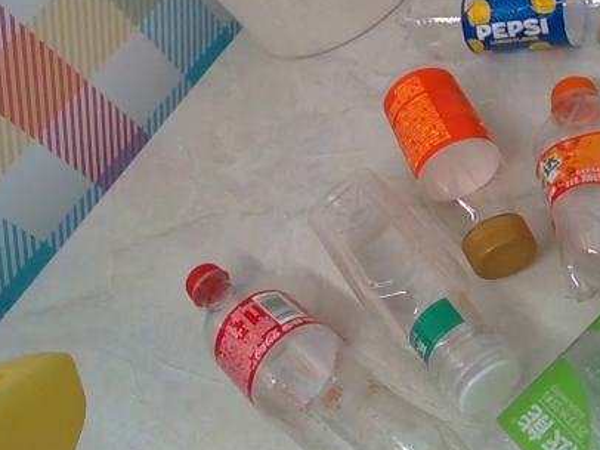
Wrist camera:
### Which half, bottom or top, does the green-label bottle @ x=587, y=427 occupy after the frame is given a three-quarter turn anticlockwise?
bottom

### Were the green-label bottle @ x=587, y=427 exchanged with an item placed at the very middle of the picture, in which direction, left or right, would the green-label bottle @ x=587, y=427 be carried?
left

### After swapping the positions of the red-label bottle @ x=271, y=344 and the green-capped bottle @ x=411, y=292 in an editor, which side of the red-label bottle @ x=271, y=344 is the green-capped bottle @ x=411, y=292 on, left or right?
left

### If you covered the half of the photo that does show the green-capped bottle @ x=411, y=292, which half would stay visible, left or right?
left

